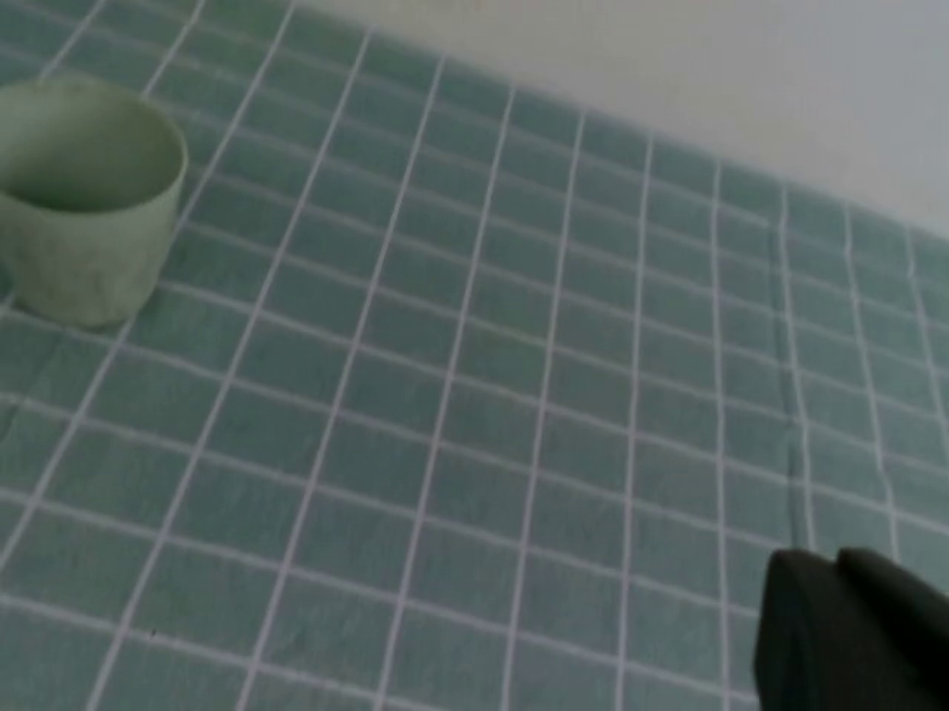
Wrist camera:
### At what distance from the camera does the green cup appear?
roughly 38.7 cm

